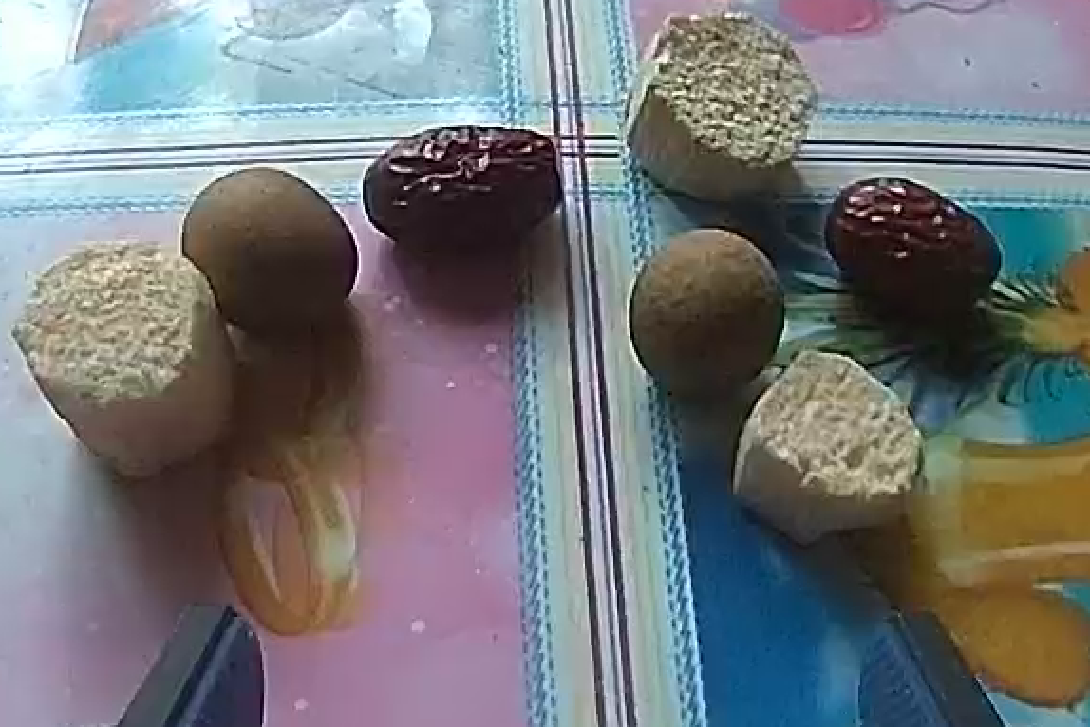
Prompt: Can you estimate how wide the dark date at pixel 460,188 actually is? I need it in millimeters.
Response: 19 millimeters

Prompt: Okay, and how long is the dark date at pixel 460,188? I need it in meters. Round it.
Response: 0.03 meters

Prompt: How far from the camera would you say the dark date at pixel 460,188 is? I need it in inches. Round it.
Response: 7 inches

